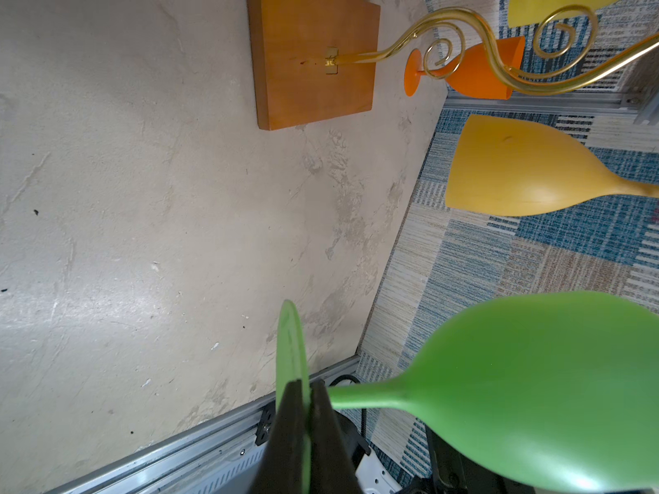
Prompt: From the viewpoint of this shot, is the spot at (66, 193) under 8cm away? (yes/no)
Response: No.

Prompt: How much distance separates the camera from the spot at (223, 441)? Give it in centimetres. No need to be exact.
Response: ~42cm.

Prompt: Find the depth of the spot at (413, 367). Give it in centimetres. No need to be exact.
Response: ~13cm.

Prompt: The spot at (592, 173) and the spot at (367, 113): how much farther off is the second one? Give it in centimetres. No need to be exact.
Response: ~23cm.

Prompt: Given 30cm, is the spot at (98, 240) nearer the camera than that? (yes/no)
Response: Yes.

